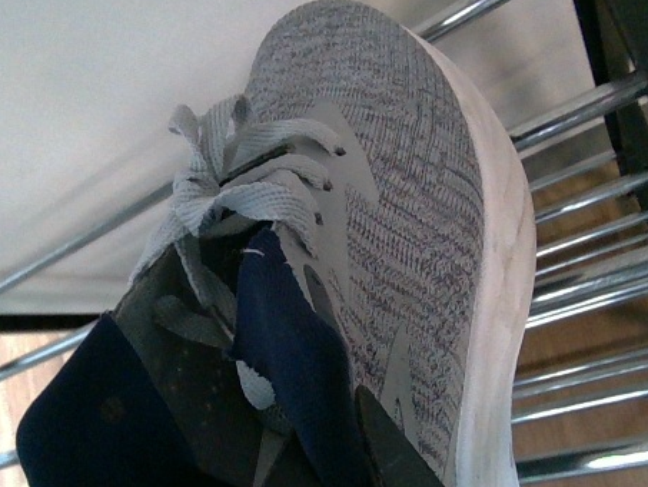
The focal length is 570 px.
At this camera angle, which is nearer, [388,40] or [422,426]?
[422,426]

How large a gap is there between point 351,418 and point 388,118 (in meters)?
0.103

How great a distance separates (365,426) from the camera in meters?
0.079

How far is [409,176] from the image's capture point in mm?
148

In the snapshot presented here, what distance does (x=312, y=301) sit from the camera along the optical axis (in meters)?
0.097

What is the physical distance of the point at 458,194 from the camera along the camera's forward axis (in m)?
0.146

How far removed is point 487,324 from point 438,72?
74 mm

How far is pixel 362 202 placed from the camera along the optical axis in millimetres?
139

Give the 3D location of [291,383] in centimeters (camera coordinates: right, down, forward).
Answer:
(-0.5, 1.9, 7.7)

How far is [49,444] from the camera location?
0.098 meters

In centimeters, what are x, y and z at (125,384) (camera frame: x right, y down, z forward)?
(-4.0, 2.8, 11.0)

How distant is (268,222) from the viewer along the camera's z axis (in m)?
0.110

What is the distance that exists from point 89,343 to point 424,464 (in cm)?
7.0

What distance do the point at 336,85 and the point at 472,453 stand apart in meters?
0.114

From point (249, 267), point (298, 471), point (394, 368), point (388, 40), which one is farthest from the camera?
point (388, 40)

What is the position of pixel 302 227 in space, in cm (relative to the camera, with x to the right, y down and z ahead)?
(-0.4, -0.3, 10.5)

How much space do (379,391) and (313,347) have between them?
40 mm

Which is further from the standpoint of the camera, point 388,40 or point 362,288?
point 388,40

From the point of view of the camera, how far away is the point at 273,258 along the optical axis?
0.298 ft

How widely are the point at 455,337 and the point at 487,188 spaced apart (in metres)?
0.044

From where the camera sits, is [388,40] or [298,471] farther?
[388,40]

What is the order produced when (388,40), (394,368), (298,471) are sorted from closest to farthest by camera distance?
(298,471), (394,368), (388,40)

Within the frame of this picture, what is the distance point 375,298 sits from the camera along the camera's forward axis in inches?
4.90
